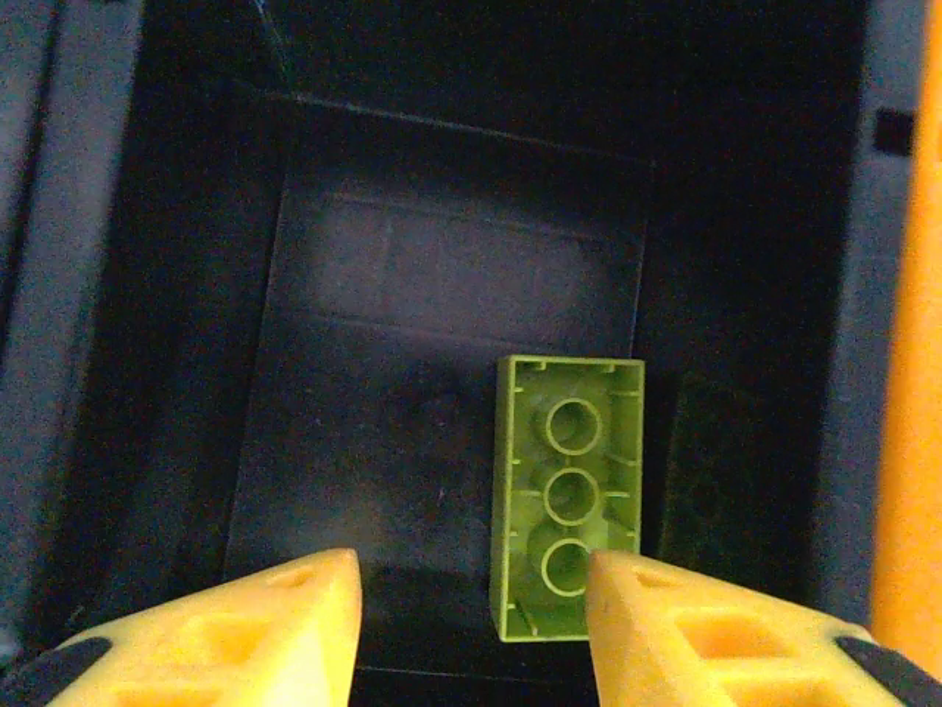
Determine if the lime green brick at (568, 494) is positioned left of the end effector. True or false? -> false
How far must I push the gripper forward so the fingertips line up with the lime green brick at (568, 494)? -> 3.9 cm
